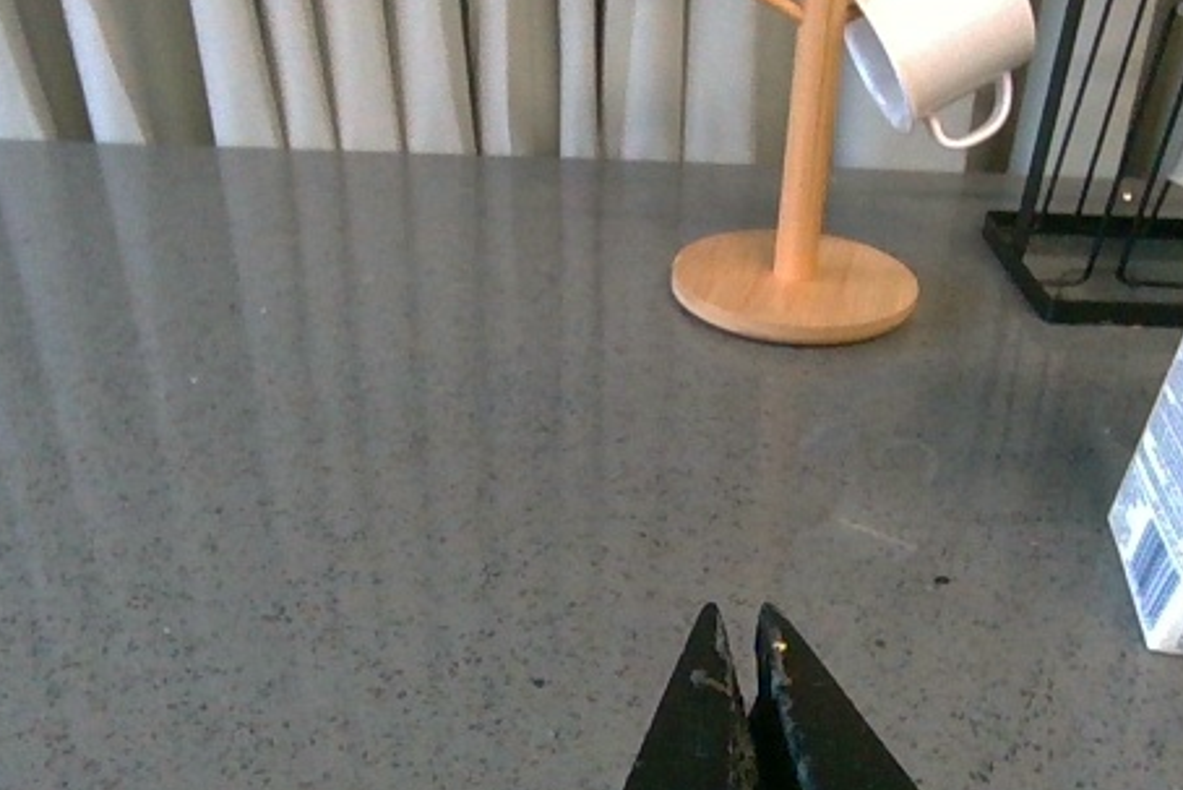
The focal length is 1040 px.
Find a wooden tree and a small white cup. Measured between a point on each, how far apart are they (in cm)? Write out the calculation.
Wooden tree: at (801, 74), depth ≈ 48.2 cm
Small white cup: at (939, 35), depth ≈ 45.6 cm
Difference in the image plane ≈ 5.7 cm
Depth difference = 48.2 − 45.6 = 2.6 cm
Distance = √(difference in the image plane² + depth difference²) = √(5.7² + 2.6²) = 6.3 cm
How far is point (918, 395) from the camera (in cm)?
46.1
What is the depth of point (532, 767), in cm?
27.1
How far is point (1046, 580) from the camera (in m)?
0.348
